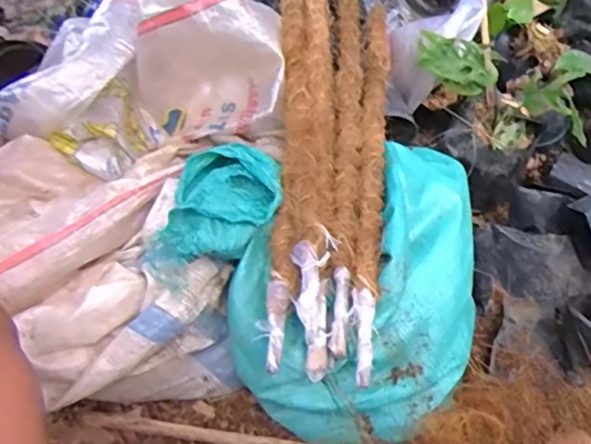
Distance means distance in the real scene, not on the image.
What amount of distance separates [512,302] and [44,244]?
0.638 m

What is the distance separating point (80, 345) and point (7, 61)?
638mm

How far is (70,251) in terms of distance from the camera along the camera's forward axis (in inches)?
28.44

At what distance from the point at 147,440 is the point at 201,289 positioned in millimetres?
231

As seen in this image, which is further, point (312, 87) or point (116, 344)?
point (312, 87)

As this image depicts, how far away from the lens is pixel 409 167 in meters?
0.776

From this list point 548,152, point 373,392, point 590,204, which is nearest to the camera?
point 373,392

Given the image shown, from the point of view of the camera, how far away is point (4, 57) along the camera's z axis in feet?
3.577

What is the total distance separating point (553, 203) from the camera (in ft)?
2.646

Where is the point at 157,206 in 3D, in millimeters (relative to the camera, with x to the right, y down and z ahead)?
(-174, -21, 753)

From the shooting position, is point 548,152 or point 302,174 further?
point 548,152

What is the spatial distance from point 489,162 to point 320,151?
0.281 m

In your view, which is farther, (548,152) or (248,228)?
(548,152)

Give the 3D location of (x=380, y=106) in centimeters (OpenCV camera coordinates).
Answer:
(12.9, -17.3, 82.7)

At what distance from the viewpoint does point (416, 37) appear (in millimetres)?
896

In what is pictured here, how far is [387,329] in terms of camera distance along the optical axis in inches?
26.87

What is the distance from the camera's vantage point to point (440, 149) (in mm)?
899

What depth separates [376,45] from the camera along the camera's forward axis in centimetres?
90.8

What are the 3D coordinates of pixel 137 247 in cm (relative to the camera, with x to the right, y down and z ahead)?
(-20.4, 3.3, 77.9)

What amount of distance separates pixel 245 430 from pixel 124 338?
0.209 m

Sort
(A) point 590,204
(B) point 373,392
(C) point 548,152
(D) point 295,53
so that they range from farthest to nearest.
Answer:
1. (C) point 548,152
2. (D) point 295,53
3. (A) point 590,204
4. (B) point 373,392

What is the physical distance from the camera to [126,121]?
0.934m

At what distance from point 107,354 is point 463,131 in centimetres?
58.9
